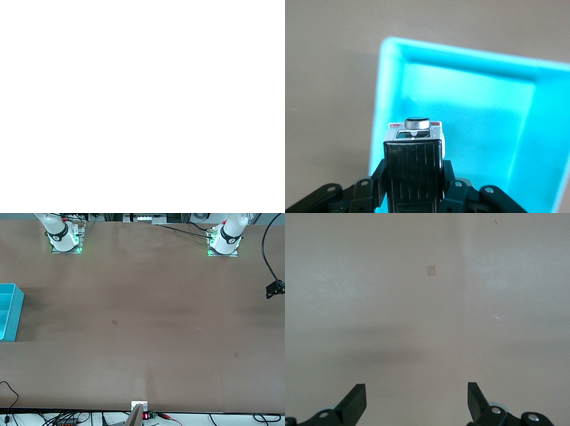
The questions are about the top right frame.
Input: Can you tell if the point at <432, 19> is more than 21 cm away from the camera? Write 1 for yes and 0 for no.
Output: 1
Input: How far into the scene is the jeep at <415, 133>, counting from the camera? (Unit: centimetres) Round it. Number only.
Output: 15
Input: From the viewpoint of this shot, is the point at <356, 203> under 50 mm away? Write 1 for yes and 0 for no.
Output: 0
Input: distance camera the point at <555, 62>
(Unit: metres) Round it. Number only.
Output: 0.28
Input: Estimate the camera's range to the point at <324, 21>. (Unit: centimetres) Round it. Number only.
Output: 28
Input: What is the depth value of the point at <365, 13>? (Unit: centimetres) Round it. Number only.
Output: 28
